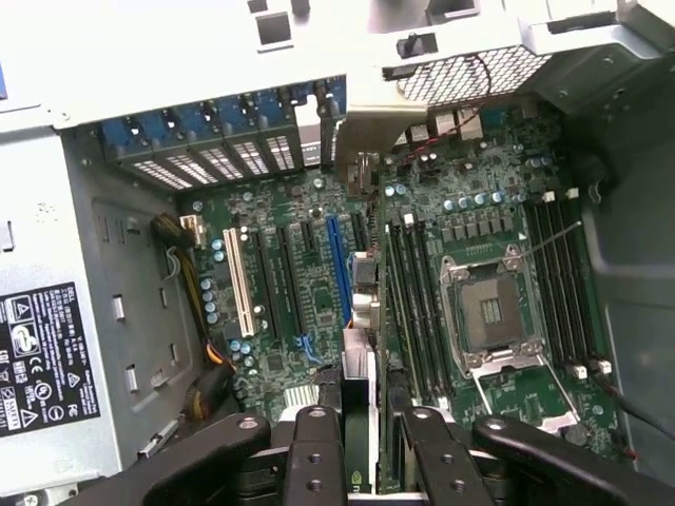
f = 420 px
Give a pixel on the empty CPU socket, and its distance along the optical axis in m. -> (490, 312), 0.342m
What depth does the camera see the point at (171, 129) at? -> Close to 0.229m.
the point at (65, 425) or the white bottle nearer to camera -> I can't see the white bottle here.
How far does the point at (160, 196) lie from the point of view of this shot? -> Close to 0.307m.
